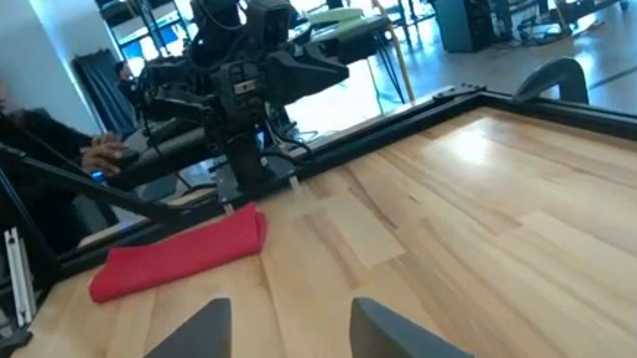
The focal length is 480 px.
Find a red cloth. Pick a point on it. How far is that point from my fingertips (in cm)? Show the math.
Where the fingertips would meet: at (298, 312), depth: about 10.9 cm
Red cloth: at (144, 266), depth: about 63.7 cm
Forward = object depth - fingertip depth = 63.7 - 10.9 = 52.8 cm
Right of the fingertips: about -15.6 cm
Down from the fingertips: about 2.8 cm
Straight-line distance = sqrt(forward^2 + right^2 + down^2) = sqrt(52.8^2 + (-15.6)^2 + 2.8^2) = 55.1 cm
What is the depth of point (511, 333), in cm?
31.4
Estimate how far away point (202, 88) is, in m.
0.638
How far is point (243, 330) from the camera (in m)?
0.439
